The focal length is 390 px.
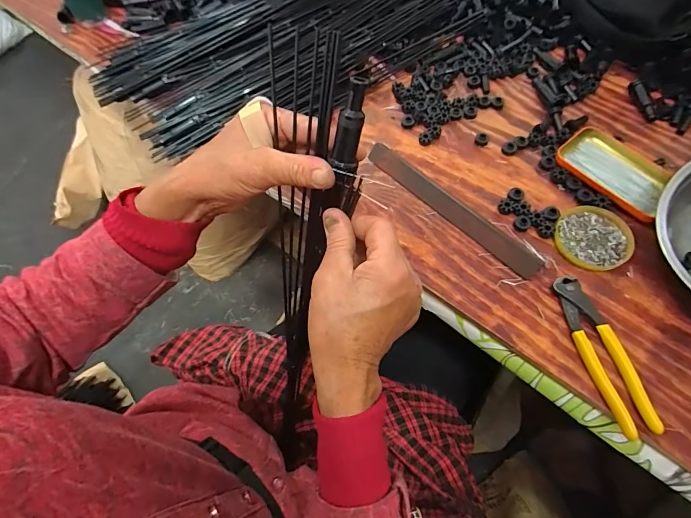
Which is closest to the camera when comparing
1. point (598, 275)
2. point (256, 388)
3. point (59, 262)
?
point (59, 262)

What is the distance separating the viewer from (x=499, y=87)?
604mm

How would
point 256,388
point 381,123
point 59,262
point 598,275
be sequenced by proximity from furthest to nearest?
point 381,123, point 256,388, point 598,275, point 59,262

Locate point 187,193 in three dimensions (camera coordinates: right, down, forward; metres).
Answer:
(-0.123, -0.051, 0.301)

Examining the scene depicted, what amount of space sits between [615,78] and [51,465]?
0.79 meters

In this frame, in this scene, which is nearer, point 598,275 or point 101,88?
point 598,275

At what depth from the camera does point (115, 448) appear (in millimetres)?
234

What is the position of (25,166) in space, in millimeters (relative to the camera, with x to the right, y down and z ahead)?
(-1523, -439, 1838)

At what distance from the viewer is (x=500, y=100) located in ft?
1.93

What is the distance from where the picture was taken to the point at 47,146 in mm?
1938

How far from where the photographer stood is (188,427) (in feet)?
1.42

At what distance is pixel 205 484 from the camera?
0.30 m

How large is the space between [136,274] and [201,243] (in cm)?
93.8

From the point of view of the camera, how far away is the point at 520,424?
1.02m

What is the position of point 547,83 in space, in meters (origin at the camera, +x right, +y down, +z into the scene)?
(0.312, -0.271, 0.596)

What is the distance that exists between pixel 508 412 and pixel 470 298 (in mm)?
753

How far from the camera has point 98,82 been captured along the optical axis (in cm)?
65.8

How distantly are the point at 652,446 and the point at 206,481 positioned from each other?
41.9 centimetres

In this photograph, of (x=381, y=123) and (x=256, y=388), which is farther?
(x=381, y=123)

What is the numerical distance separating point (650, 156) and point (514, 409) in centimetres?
74.0

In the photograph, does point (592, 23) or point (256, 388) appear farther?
point (592, 23)

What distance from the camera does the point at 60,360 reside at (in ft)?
1.07

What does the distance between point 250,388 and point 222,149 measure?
0.34 metres
